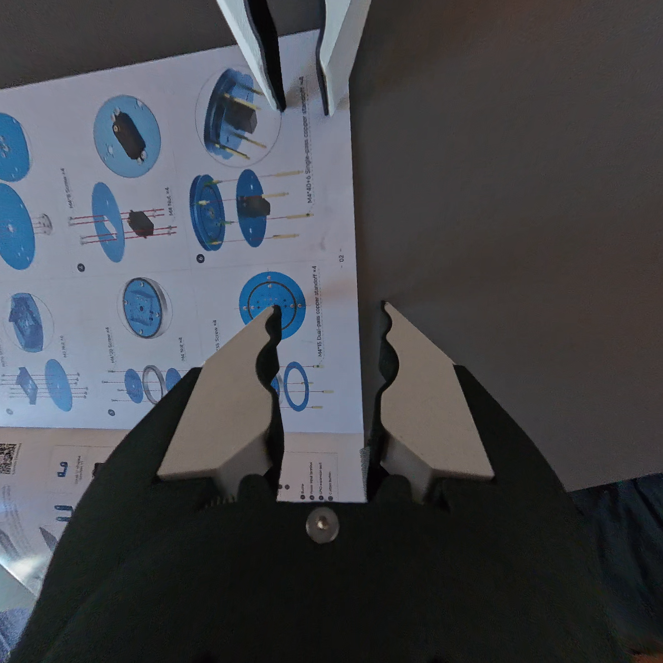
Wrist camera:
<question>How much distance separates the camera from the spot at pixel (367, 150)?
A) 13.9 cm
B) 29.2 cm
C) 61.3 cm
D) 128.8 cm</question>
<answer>A) 13.9 cm</answer>
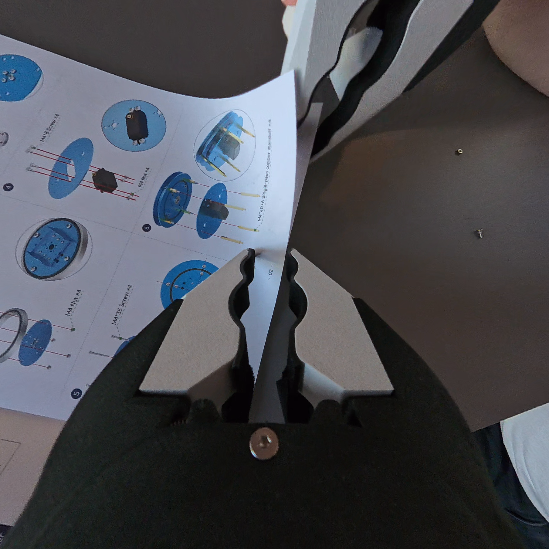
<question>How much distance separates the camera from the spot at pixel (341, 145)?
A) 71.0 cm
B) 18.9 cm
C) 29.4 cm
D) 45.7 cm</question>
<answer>B) 18.9 cm</answer>
